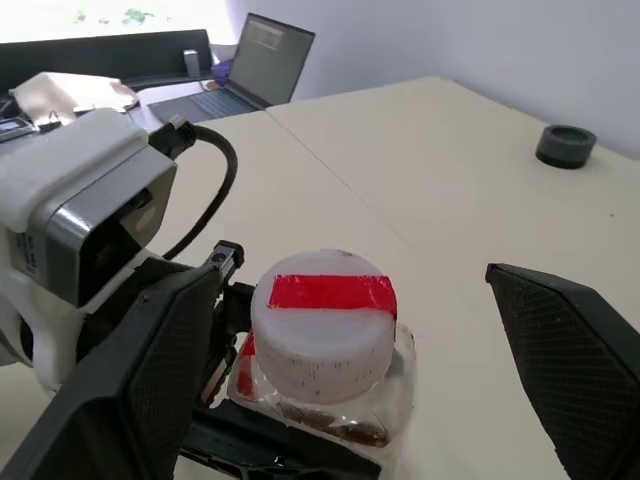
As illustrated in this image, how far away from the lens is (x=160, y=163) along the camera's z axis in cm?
12.2

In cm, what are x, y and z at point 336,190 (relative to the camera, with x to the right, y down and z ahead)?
(2.4, -6.3, 49.3)

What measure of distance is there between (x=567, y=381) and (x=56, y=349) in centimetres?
14.8

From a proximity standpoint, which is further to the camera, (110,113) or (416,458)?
(416,458)

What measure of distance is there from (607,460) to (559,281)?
3.2 centimetres

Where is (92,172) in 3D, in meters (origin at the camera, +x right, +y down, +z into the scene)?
(-0.062, -0.019, 0.108)

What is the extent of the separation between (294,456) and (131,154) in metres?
0.102

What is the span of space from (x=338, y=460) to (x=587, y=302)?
80 mm

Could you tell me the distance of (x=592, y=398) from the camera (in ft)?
0.218

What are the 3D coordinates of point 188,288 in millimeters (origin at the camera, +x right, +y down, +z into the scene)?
(-27, 10, 82)

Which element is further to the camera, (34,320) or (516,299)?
(34,320)

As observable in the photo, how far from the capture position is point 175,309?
0.245ft

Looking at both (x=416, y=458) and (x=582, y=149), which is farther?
(x=582, y=149)

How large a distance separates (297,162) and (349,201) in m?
0.115

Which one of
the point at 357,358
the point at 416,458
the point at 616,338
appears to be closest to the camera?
the point at 616,338

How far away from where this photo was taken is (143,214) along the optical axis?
12.4cm

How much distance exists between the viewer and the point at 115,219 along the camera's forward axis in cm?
10.9

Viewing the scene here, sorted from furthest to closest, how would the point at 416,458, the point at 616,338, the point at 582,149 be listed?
1. the point at 582,149
2. the point at 416,458
3. the point at 616,338

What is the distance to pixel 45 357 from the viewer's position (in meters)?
0.131

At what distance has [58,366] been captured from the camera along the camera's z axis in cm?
13.3

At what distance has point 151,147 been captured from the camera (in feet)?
0.405

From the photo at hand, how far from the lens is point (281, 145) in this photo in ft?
1.910

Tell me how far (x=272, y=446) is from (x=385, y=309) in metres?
0.057
